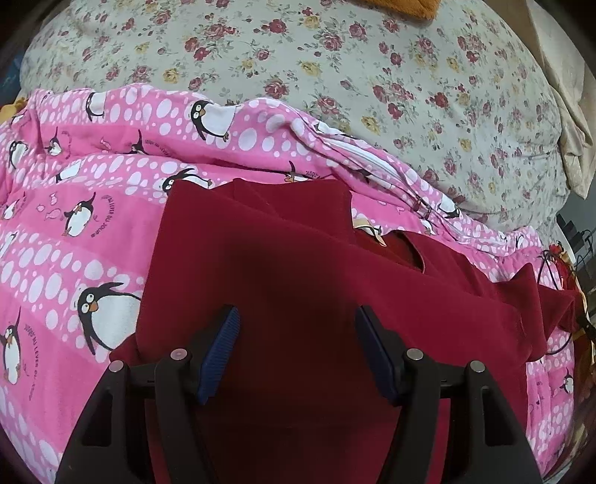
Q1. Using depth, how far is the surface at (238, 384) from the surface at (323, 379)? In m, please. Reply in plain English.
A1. Best guess: 0.042 meters.

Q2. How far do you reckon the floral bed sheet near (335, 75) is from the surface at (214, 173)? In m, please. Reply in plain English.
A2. approx 0.192 meters

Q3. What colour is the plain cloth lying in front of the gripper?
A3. The cloth is dark red.

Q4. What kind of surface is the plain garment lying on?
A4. It is lying on soft, printed bedding.

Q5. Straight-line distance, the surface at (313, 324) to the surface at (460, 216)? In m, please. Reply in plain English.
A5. About 0.296 meters.

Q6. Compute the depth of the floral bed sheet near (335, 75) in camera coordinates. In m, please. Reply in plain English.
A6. Looks like 0.221 meters.

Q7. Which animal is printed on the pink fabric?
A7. Penguins

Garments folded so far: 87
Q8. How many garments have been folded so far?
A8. 87 garments

